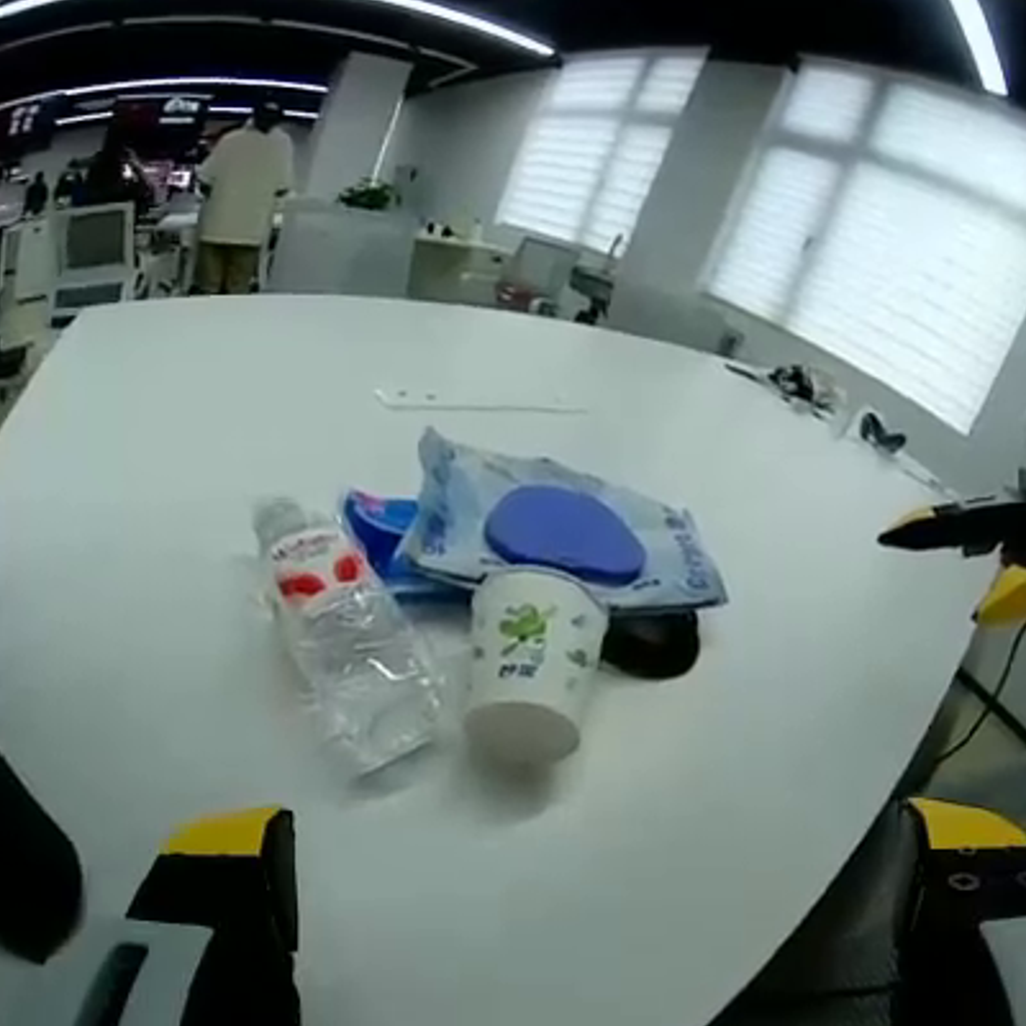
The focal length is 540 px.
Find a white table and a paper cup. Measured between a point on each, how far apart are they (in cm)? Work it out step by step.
White table: at (142, 480), depth ≈ 30.3 cm
Paper cup: at (527, 663), depth ≈ 23.5 cm
Gap across the image ≈ 33.8 cm
Depth gap = 30.3 - 23.5 = 6.8 cm
Straight-line distance = sqrt(gap across the image^2 + depth gap^2) = sqrt(33.8^2 + 6.8^2) = 34.5 cm
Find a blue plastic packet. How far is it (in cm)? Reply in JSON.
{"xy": [557, 529], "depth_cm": 35.4}
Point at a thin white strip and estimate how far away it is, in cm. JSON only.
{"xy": [478, 396], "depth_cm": 64.2}
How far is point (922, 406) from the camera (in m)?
2.082
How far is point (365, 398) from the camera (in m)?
0.533
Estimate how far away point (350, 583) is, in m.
0.234
